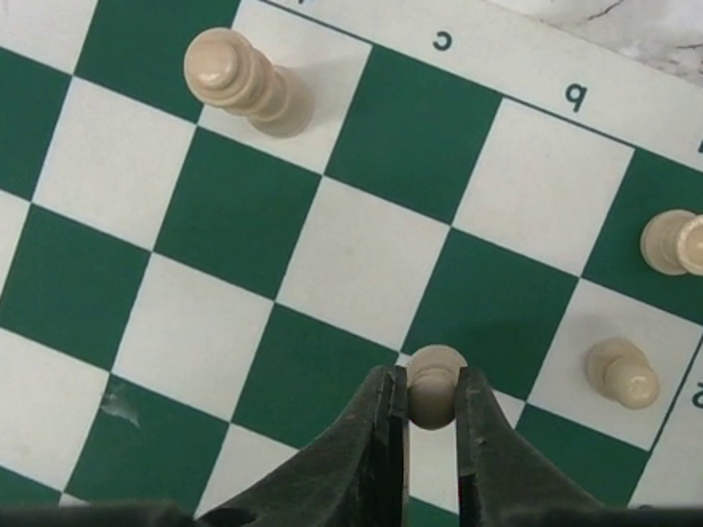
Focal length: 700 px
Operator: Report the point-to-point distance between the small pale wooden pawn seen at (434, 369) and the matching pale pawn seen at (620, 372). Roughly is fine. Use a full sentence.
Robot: The distance separating the small pale wooden pawn seen at (434, 369) and the matching pale pawn seen at (620, 372) is roughly 5 cm.
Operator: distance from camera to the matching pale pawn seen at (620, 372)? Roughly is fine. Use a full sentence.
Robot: The estimated depth of the matching pale pawn seen at (620, 372) from the camera is 16 cm.
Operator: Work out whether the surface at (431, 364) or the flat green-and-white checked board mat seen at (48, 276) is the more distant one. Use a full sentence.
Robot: Out of the surface at (431, 364) and the flat green-and-white checked board mat seen at (48, 276), the one further from the camera is the flat green-and-white checked board mat seen at (48, 276).
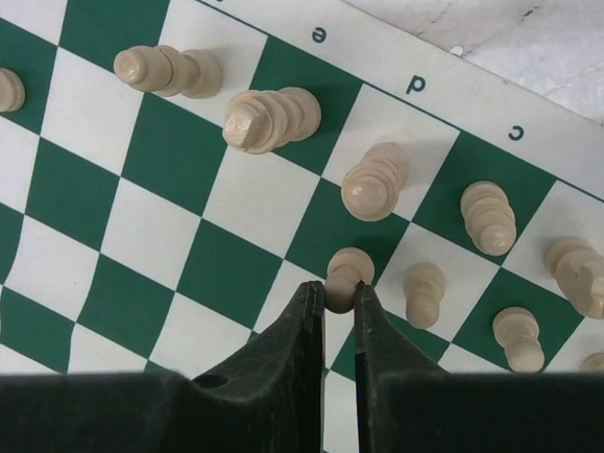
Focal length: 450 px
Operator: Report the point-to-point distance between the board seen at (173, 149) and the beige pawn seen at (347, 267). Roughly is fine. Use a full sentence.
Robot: The distance separating the board seen at (173, 149) and the beige pawn seen at (347, 267) is roughly 8 cm.
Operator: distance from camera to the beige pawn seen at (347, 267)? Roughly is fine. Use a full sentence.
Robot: The estimated depth of the beige pawn seen at (347, 267) from the camera is 15 cm.
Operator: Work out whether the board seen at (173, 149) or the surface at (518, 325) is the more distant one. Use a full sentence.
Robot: Out of the board seen at (173, 149) and the surface at (518, 325), the one further from the camera is the board seen at (173, 149).
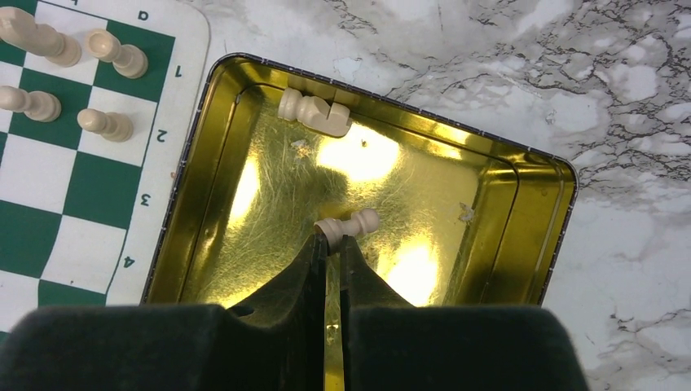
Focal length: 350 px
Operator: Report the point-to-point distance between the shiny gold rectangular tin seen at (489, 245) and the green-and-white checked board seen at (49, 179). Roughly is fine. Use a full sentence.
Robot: The distance separating the shiny gold rectangular tin seen at (489, 245) and the green-and-white checked board seen at (49, 179) is roughly 25 cm.
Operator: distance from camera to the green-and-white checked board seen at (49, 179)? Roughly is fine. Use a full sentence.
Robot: The estimated depth of the green-and-white checked board seen at (49, 179) from the camera is 19 cm.
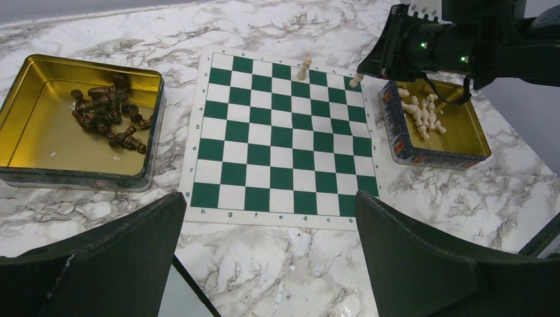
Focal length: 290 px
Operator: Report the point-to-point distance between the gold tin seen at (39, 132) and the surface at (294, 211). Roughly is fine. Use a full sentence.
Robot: The distance separating the gold tin seen at (39, 132) and the surface at (294, 211) is roughly 37 cm.
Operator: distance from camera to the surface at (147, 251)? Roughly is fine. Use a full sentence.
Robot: The estimated depth of the surface at (147, 251) from the camera is 11 cm.
